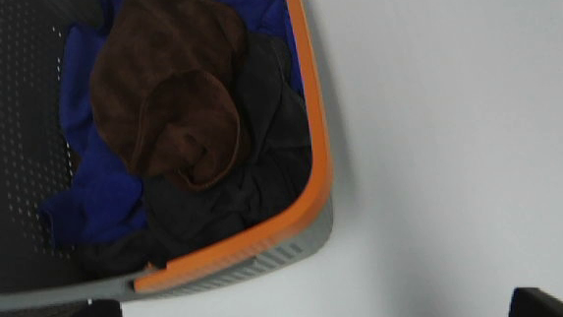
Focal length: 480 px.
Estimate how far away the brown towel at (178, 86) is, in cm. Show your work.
Real size ≈ 13.3 cm
Edges: (90, 90), (228, 85)
Size in the image = √((228 − 90)² + (90 − 85)²) = 138 px
Depth = focal length × real size / size in the image = 480 × 13.3 / 138 = 46.3 cm
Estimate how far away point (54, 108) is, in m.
0.489
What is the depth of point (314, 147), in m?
0.311
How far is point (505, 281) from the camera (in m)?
0.453
